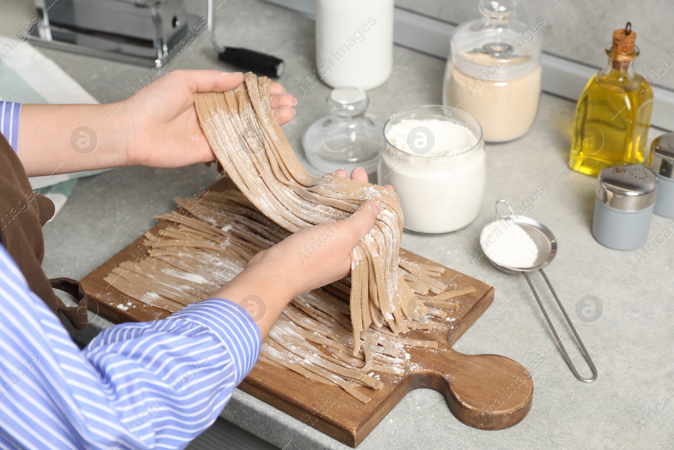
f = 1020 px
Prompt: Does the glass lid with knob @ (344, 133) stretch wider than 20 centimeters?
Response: No

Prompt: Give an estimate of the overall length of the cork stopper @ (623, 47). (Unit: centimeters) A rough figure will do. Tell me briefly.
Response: The longest side of the cork stopper @ (623, 47) is approximately 4 centimeters.

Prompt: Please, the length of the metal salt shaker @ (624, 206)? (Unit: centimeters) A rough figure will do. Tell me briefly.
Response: The maximum extent of the metal salt shaker @ (624, 206) is roughly 8 centimeters.

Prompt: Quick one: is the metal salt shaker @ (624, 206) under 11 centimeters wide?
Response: Yes

